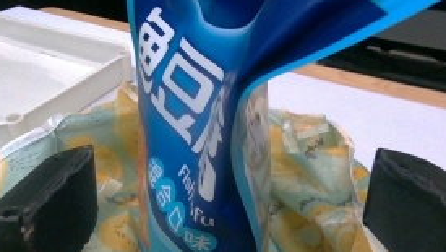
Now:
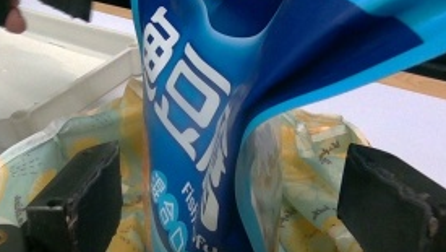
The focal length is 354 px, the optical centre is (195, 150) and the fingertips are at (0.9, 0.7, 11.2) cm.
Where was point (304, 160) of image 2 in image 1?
[290, 156]
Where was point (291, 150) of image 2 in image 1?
[278, 148]
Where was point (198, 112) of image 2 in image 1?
[193, 100]
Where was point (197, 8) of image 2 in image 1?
[191, 6]
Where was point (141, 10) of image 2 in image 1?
[137, 11]
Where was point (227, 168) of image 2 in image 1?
[224, 136]
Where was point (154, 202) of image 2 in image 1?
[151, 188]
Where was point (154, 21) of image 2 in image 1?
[150, 21]
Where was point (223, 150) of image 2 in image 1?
[220, 122]
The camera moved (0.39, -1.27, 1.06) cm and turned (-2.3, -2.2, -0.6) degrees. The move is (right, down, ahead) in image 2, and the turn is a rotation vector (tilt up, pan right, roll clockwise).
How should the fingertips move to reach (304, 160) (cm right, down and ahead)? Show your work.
Match in image 1: (290, 156)
Lens distortion: small
With the camera's turn undone = (290, 156) rotated by (2.3, 2.2, 0.6) degrees = (305, 143)
Parallax in y = 143 - 160 = -17 px
Pixels from centre = 143 - 150 = -7 px
Depth = (focal length × move down - pixels from centre × move ahead) / parallax = (354 × (-1.27) - (-7) × 1.06) / (-17) = (-449.58 - (-7.42)) / (-17) = -442.16 / (-17) = 26.0 cm
Right of the camera = (x - centre x) × depth / focal length = (304 - 195) × 26.0 / 354 = 8.0 cm
Down from the camera = (y - centre y) × depth / focal length = (160 - 150) × 26.0 / 354 = 0.7 cm
Offset = (right, down, depth) - fingertips = (8.0, 0.7, 26.0) - (0.9, 0.7, 11.2) = (7.1, 0.0, 14.8) cm
Between the fingers? no
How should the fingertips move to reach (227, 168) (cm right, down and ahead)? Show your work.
Match in image 1: (224, 136)
Lens distortion: small
With the camera's turn undone = (224, 136) rotated by (2.3, 2.2, 0.6) degrees = (238, 122)
Parallax in y = 122 - 168 = -46 px
Pixels from centre = 122 - 150 = -28 px
Depth = (focal length × move down - pixels from centre × move ahead) / parallax = (354 × (-1.27) - (-28) × 1.06) / (-46) = (-449.58 - (-29.68)) / (-46) = -419.9 / (-46) = 9.1 cm
Right of the camera = (x - centre x) × depth / focal length = (227 - 195) × 9.1 / 354 = 0.8 cm
Down from the camera = (y - centre y) × depth / focal length = (168 - 150) × 9.1 / 354 = 0.5 cm
Offset = (right, down, depth) - fingertips = (0.8, 0.5, 9.1) - (0.9, 0.7, 11.2) = (-0.1, -0.2, -2.1) cm
Between the fingers? yes
